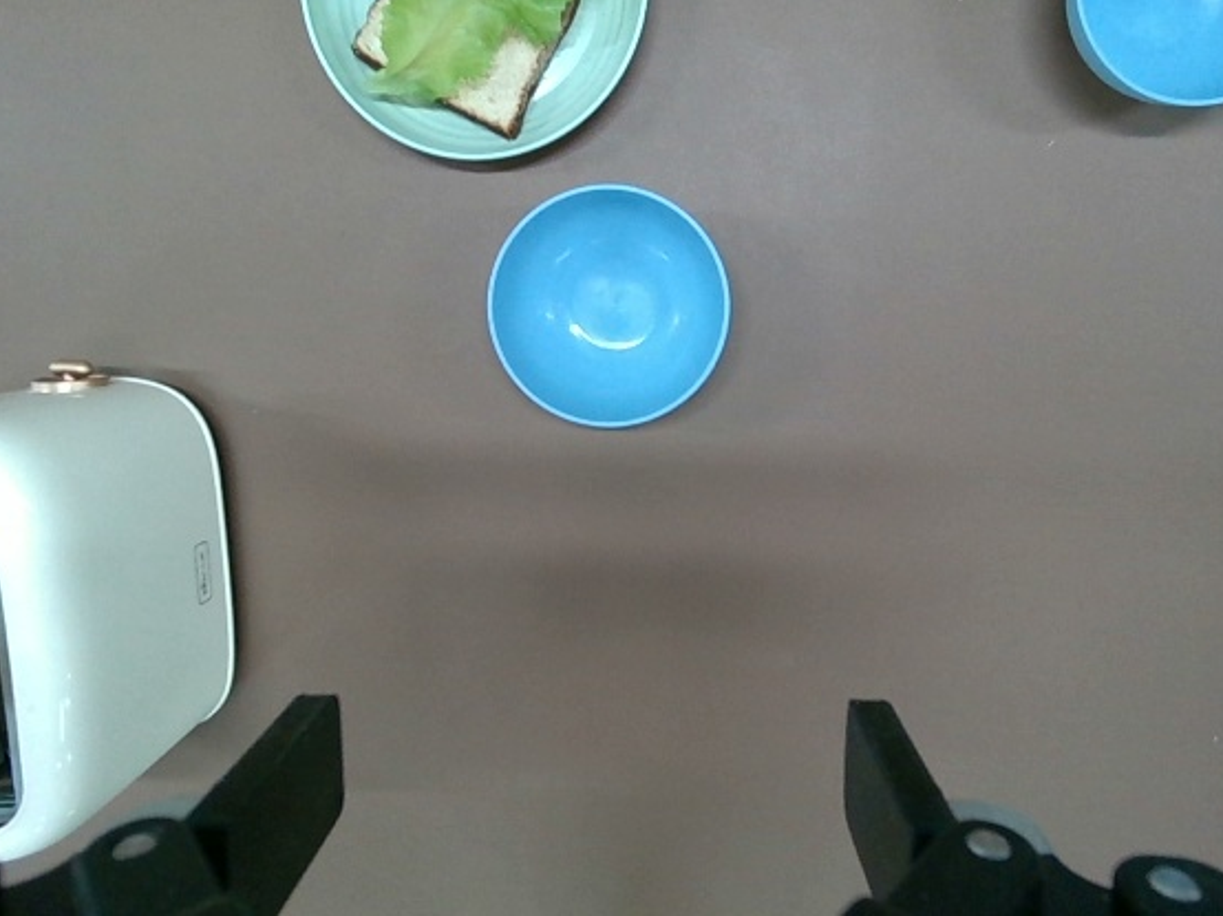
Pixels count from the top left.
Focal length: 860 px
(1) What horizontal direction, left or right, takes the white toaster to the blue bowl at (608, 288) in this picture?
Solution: Right.
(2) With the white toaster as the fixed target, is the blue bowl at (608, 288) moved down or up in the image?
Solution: Down.
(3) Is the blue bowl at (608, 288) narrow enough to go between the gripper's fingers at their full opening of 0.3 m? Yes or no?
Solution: Yes.
